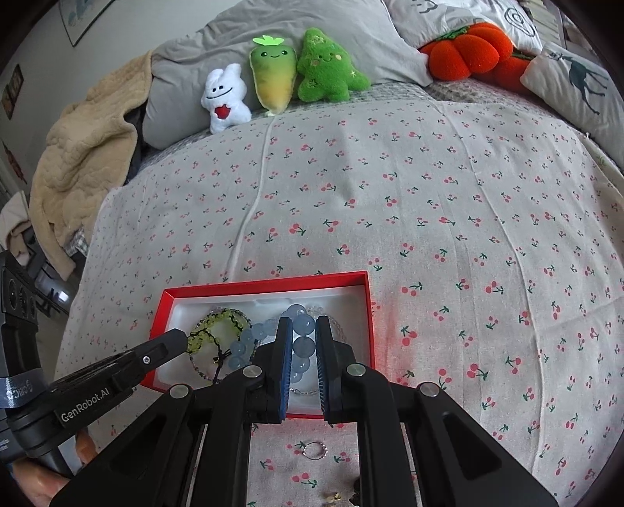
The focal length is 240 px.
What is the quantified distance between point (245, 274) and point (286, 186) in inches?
5.44

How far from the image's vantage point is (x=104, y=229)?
496 mm

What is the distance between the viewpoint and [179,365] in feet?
0.551

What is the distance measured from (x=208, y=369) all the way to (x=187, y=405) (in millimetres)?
112

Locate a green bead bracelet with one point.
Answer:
[218,318]

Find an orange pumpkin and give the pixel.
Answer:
[464, 51]

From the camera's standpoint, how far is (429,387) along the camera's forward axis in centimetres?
6.6

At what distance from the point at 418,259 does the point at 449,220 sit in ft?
0.210

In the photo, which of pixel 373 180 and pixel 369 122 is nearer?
pixel 373 180

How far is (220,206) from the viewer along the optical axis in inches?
13.36

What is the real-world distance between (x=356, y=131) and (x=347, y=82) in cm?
24.4

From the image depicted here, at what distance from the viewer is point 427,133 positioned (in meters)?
0.275

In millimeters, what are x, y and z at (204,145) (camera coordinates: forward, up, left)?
(402, 233, 198)

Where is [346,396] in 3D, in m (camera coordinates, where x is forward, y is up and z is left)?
(0.070, -0.044, -0.013)

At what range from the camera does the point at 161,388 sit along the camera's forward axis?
146 millimetres

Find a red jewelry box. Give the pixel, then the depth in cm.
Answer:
[269, 287], 17.8 cm

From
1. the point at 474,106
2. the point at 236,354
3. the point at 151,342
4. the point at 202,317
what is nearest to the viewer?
the point at 151,342

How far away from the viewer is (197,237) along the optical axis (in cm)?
30.5

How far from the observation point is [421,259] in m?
0.200

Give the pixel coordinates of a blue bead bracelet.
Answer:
[242, 349]

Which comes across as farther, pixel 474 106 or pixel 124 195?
pixel 124 195

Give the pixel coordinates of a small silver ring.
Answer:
[314, 451]
